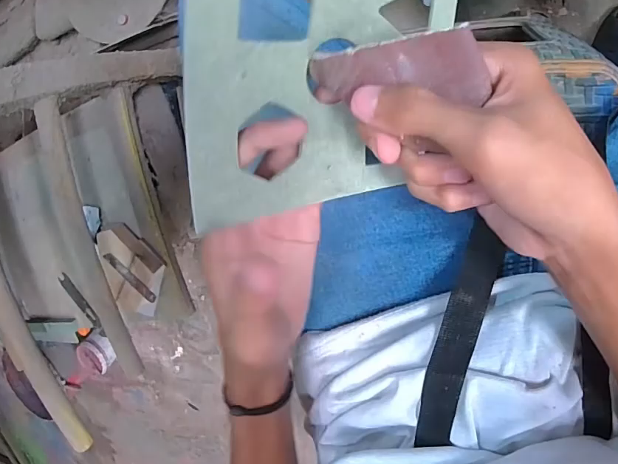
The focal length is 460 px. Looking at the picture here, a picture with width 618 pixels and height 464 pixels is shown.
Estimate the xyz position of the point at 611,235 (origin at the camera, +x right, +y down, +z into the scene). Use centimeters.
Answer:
(11.6, -0.2, 14.8)

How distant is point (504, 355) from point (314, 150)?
162mm

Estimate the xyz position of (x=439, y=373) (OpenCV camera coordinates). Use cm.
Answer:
(7.7, 8.4, 25.5)

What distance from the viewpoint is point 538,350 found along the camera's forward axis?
24.1cm

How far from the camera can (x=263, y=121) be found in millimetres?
180

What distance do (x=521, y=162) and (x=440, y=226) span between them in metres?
0.15

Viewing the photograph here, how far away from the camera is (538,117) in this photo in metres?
0.15

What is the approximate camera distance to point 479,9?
0.72 metres

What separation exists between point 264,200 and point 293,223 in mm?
43

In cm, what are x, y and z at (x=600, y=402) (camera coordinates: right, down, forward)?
(18.6, 10.9, 23.4)

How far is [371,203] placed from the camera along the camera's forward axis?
0.977 ft

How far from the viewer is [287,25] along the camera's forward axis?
172 millimetres

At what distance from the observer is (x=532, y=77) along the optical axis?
15.2 cm

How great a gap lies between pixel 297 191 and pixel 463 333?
135 millimetres

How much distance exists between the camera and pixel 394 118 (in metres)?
0.16

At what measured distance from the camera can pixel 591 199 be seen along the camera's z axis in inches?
5.69
